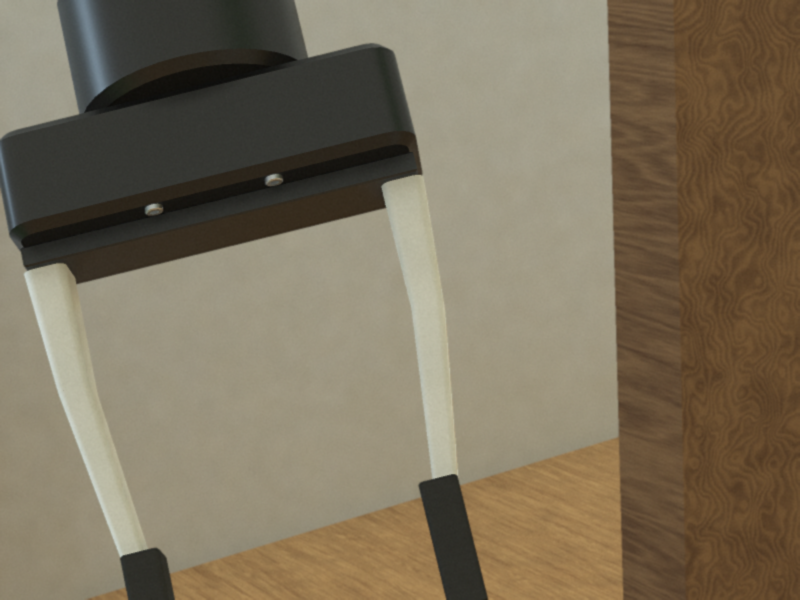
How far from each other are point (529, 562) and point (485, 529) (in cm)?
22.5

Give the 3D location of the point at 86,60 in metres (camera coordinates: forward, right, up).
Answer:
(0.622, -0.088, 0.067)

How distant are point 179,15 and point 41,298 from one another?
0.087m

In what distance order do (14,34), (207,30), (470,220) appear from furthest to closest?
1. (470,220)
2. (14,34)
3. (207,30)

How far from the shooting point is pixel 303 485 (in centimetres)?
431.1

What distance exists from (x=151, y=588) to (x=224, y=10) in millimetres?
159

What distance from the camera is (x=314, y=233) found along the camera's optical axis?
13.956ft

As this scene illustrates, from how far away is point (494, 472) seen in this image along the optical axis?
466.3cm

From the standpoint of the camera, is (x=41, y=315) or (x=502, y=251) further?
(x=502, y=251)

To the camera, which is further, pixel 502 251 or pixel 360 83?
pixel 502 251

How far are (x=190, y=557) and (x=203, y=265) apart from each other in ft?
1.800

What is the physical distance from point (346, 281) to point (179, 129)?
3.711 m

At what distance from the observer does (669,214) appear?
2.322m

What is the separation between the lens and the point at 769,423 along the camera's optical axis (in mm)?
2413

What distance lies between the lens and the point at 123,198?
60.7 cm

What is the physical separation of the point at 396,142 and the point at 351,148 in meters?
0.013

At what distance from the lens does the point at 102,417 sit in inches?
24.03

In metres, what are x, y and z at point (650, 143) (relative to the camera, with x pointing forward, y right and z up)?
(2.334, 0.263, 0.165)

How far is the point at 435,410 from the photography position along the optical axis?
599 millimetres

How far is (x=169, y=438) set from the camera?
4079 mm

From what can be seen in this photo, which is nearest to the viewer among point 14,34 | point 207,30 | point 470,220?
point 207,30

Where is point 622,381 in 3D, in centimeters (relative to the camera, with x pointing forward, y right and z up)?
(244.1, 24.5, -9.0)
